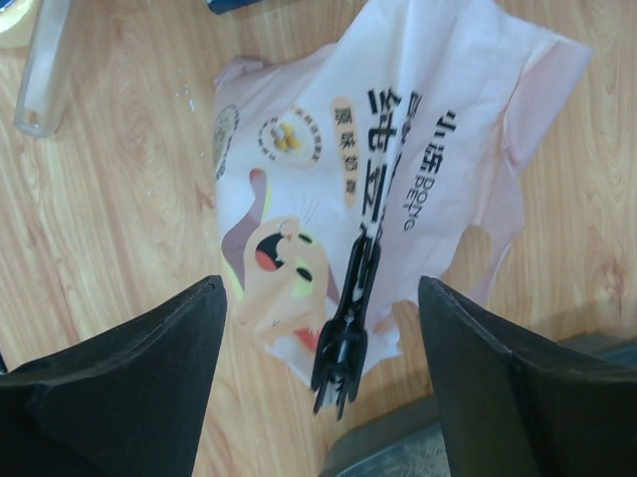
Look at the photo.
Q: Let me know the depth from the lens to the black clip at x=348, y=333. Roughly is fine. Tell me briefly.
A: About 212 mm.
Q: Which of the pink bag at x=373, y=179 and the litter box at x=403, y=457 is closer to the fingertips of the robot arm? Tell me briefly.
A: Looks like the pink bag.
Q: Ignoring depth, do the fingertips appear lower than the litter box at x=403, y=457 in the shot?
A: No.
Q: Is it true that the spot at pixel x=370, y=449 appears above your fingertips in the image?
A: No.
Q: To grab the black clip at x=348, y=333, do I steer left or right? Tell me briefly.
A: I'm going with right.
